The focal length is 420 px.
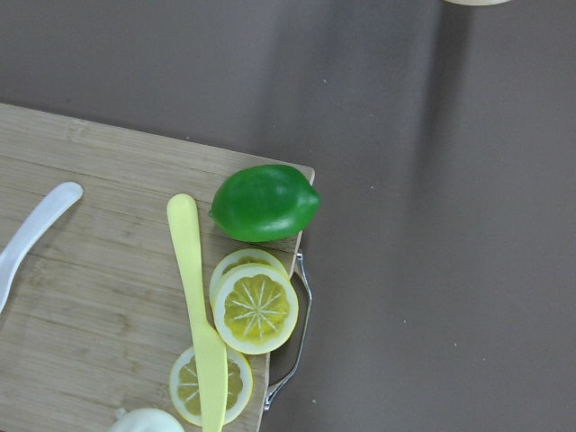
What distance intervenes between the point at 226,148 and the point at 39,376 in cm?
21.9

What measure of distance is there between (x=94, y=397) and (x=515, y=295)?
316 mm

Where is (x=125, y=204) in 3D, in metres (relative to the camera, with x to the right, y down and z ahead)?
(-0.123, -0.007, 0.314)

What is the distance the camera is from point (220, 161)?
31.3 cm

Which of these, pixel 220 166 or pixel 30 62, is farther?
pixel 30 62

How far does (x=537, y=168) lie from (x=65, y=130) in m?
0.363

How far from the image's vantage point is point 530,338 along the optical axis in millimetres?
302

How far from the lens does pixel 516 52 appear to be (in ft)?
1.059

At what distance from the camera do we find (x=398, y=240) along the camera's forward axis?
1.031ft

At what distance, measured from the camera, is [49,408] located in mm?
302

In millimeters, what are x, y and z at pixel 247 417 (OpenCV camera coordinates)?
(-30, 143, 294)

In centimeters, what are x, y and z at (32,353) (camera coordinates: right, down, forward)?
(-19.0, 10.3, 30.7)

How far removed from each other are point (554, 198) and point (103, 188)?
0.340 metres

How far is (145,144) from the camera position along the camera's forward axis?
0.318 metres

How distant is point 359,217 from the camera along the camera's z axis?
318 mm

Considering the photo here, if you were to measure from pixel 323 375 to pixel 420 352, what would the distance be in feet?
0.241

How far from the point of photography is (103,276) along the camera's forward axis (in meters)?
0.310

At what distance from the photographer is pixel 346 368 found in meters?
0.307

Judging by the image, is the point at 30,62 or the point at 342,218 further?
the point at 30,62

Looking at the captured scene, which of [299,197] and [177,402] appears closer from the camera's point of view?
[299,197]

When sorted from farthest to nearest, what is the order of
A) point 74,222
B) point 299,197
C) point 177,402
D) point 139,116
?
1. point 139,116
2. point 74,222
3. point 177,402
4. point 299,197

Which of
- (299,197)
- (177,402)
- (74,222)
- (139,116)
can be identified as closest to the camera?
(299,197)

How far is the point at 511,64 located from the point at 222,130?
23.1 centimetres
